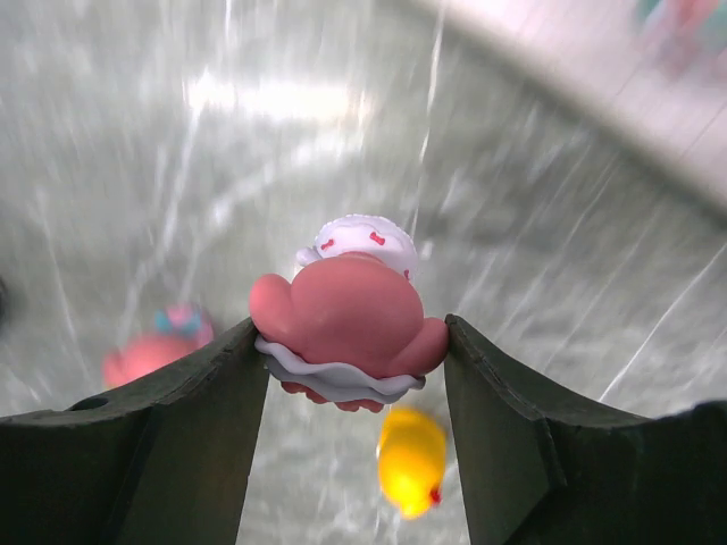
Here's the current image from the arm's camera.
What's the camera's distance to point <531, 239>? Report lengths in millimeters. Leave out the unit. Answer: 250
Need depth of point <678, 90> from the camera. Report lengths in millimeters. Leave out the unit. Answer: 165
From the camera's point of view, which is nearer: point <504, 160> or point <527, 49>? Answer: point <527, 49>
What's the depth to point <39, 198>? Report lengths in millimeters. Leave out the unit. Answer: 267
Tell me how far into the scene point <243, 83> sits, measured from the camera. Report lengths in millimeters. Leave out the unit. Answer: 240
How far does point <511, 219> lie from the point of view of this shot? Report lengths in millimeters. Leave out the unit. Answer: 248
